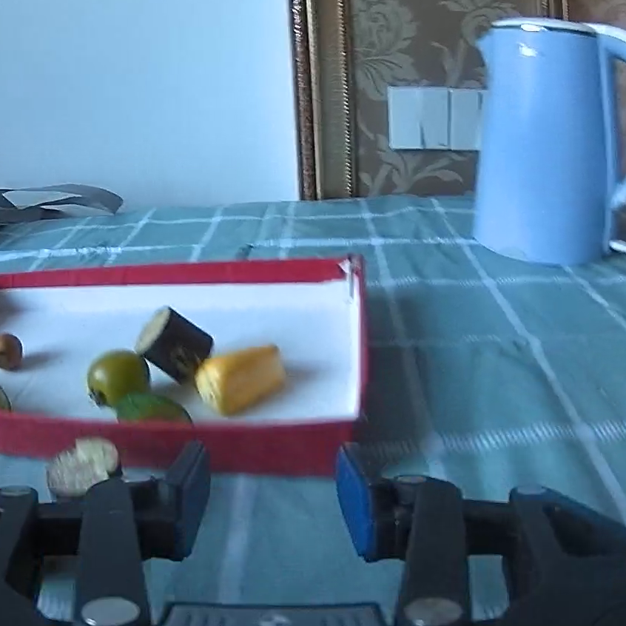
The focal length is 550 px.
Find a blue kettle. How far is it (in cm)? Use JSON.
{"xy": [560, 146], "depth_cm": 43.6}
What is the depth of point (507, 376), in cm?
31.1
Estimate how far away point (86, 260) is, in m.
0.554
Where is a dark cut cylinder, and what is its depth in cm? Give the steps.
Position in the image: (175, 342)
Opposite edges: (157, 368), (190, 322)
Size in the image = √((190 − 157)² + (368 − 322)²) = 57 px
Actual size ≈ 3.3 cm
Distance = focal length × actual size / size in the image = 550 × 3.3 / 57 = 31.8 cm
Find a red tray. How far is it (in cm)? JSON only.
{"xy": [294, 453], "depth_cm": 24.2}
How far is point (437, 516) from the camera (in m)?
0.079
